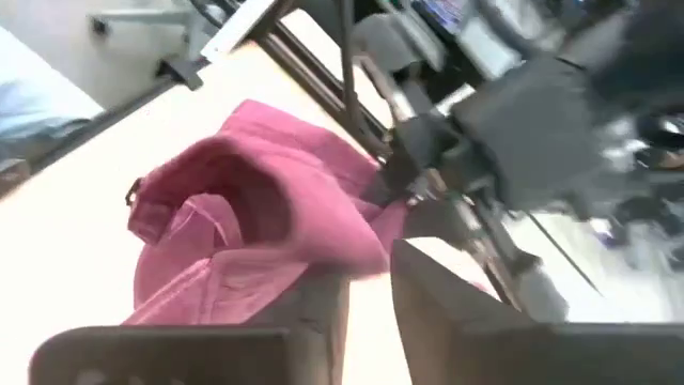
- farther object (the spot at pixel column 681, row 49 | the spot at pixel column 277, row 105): The spot at pixel column 277, row 105
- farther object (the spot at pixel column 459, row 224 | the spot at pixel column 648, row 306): The spot at pixel column 648, row 306
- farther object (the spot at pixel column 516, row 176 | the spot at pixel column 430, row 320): The spot at pixel column 516, row 176
